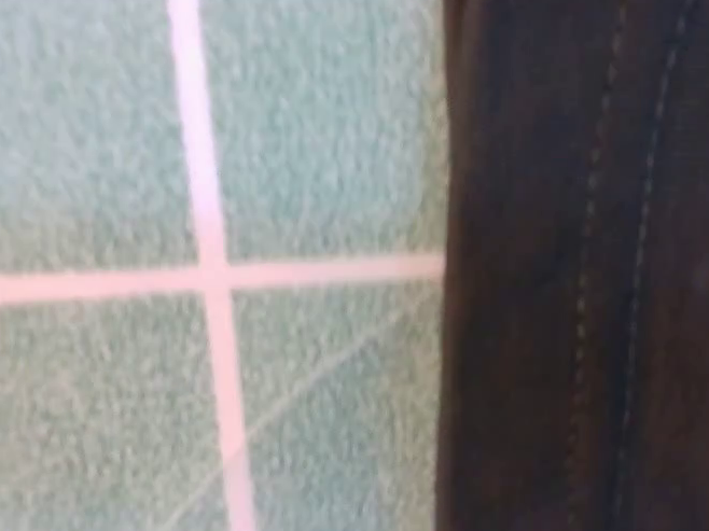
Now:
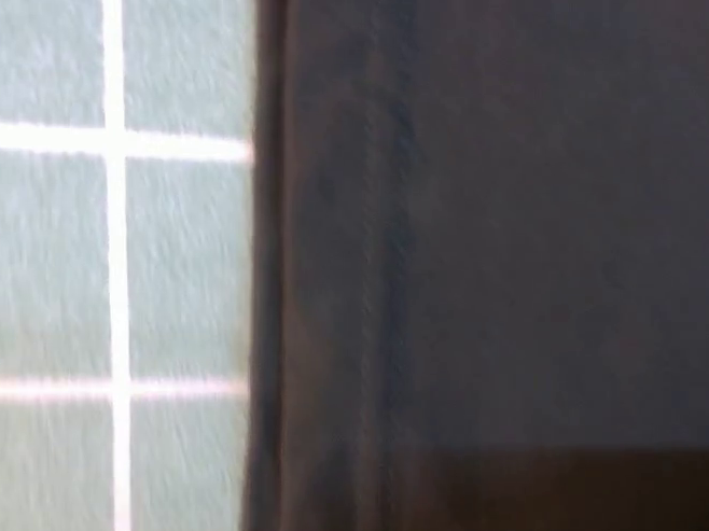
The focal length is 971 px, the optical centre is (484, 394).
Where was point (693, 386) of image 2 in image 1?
out of view
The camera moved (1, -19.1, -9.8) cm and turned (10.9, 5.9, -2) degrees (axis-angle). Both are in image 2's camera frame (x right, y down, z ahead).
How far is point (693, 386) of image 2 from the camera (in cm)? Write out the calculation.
Same point in image 1: out of view, so can't triangulate
Depth by eye ~ 19.4 cm
